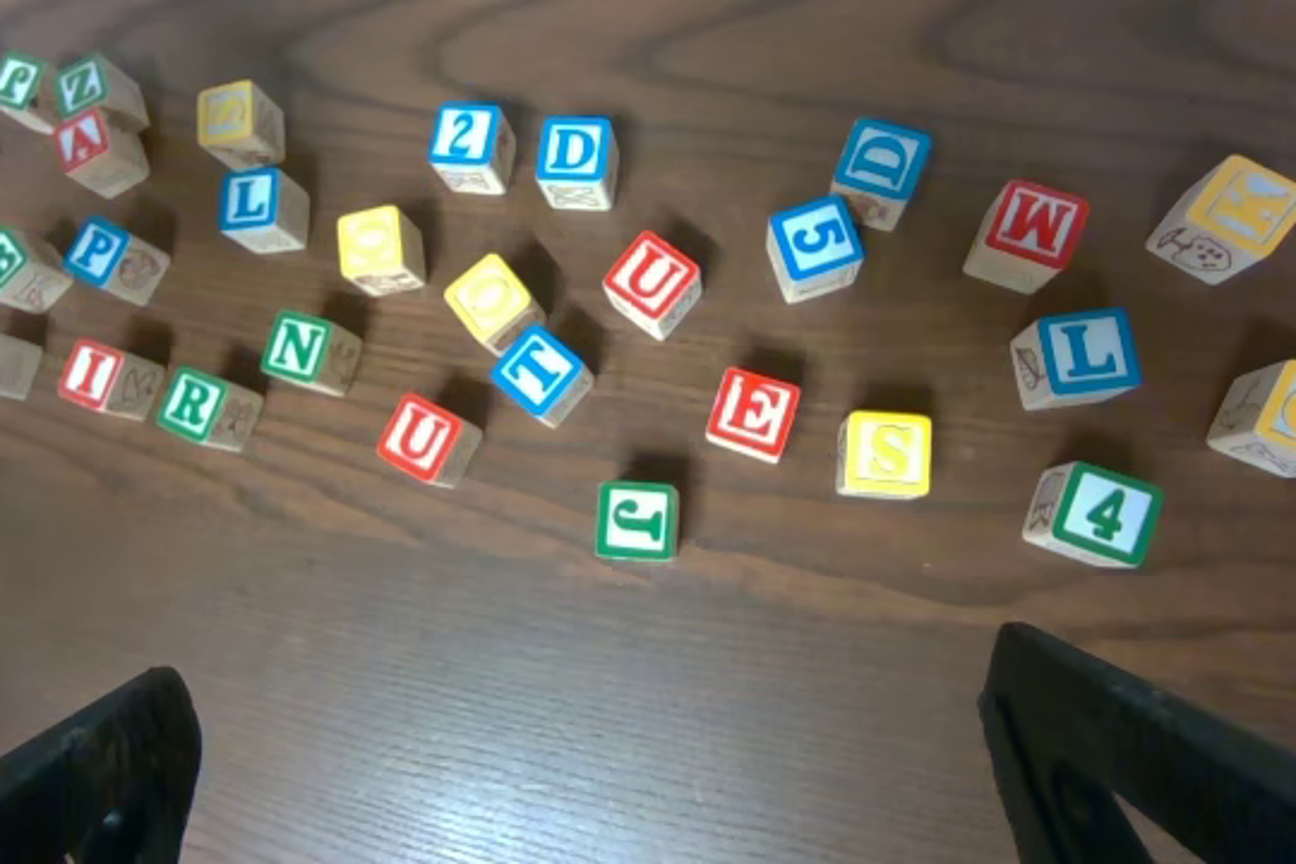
gripper opening for the red-faced cube at (752, 406) = 30 mm
object width the green-faced cube at (639, 505) = 31 mm
the red-faced cube at (752, 406) distance from lens = 306 mm
the green-faced cube at (639, 505) camera depth = 309 mm
width across the yellow cube at (886, 440) = 33 mm
